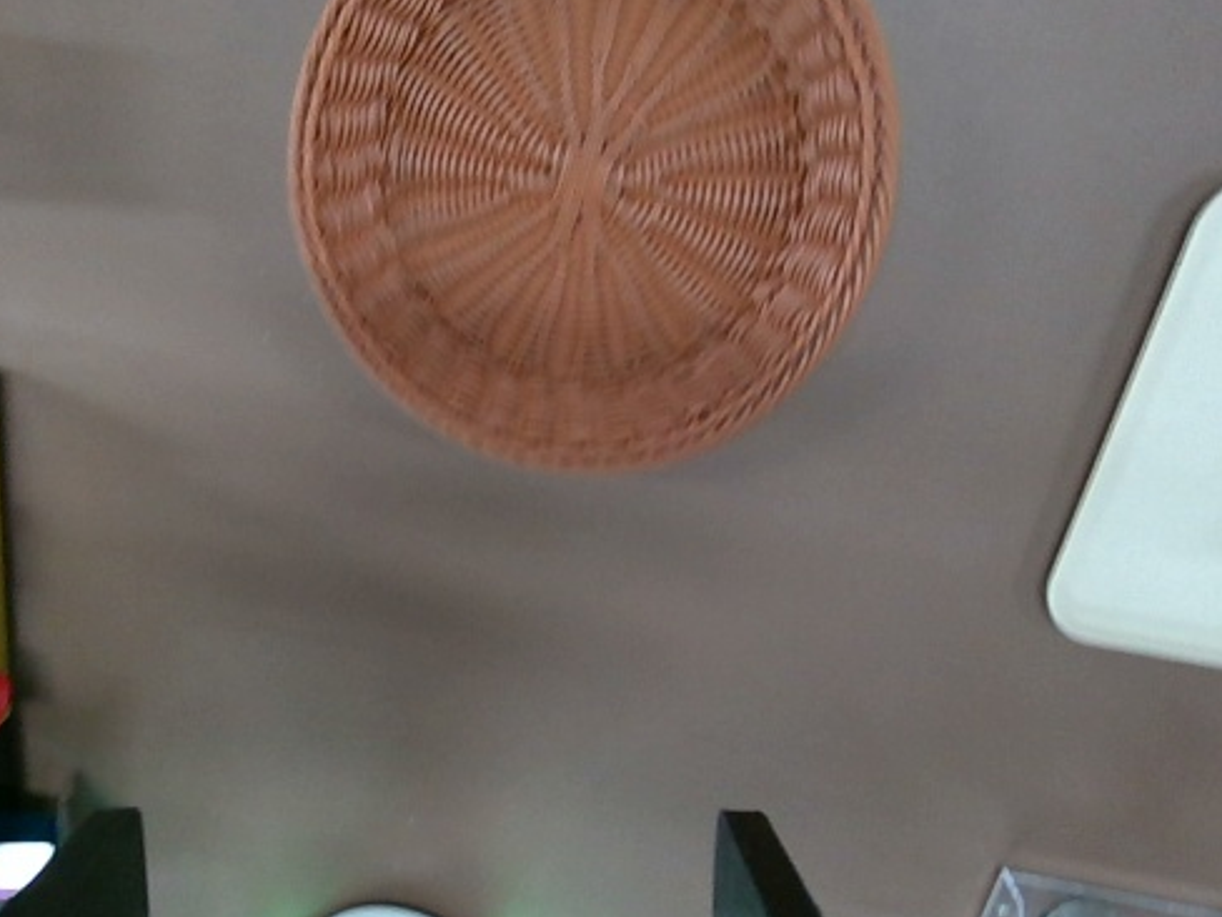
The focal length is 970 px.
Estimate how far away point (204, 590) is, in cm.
64.8
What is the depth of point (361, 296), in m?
0.52
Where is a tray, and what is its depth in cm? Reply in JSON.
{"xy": [1205, 454], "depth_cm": 52.8}
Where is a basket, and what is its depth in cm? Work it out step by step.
Location: (592, 164)
Endpoints: (289, 184), (895, 184)
Span in pixels = 895 - 289 = 606 px
Real span ≈ 29.2 cm
Depth = focal length * real span / span in pixels = 970 * 29.2 / 606 = 46.7 cm
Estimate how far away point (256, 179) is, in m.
0.54
